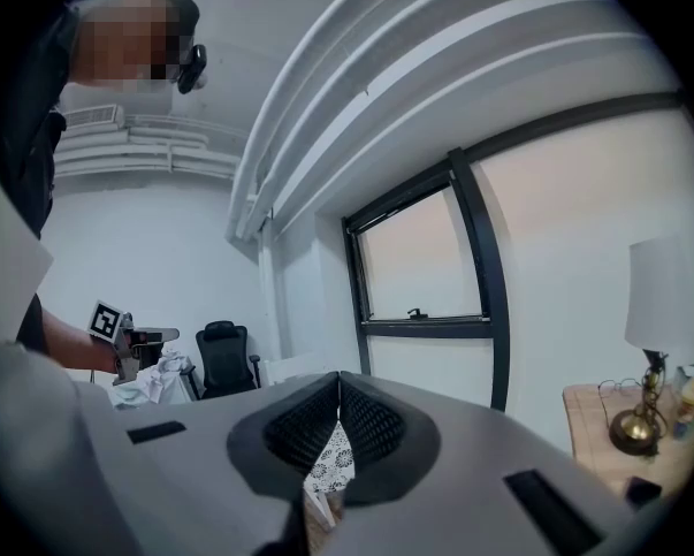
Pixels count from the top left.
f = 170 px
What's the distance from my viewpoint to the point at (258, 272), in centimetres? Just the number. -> 180
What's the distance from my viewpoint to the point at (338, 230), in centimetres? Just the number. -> 134
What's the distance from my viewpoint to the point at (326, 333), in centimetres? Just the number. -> 114
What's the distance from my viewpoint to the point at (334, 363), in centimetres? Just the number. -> 111
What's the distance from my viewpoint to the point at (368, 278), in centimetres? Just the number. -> 129
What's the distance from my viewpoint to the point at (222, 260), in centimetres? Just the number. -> 158
